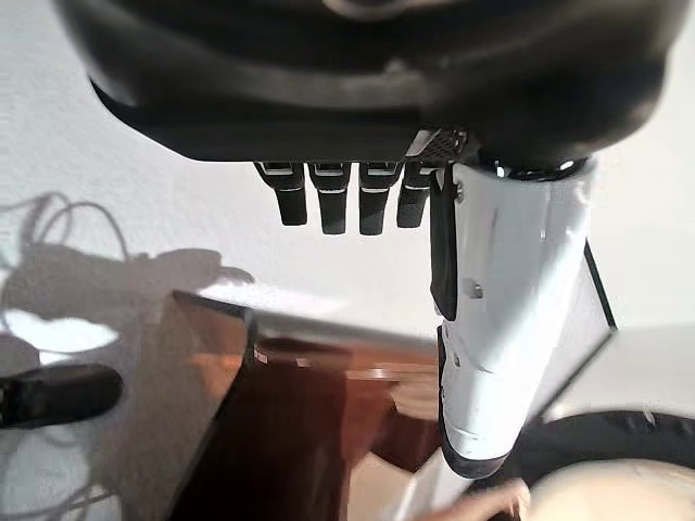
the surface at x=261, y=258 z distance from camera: 58.0 cm
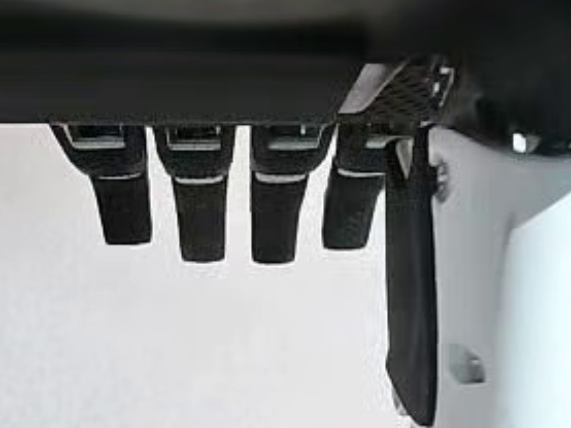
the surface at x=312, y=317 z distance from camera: 92.3 cm
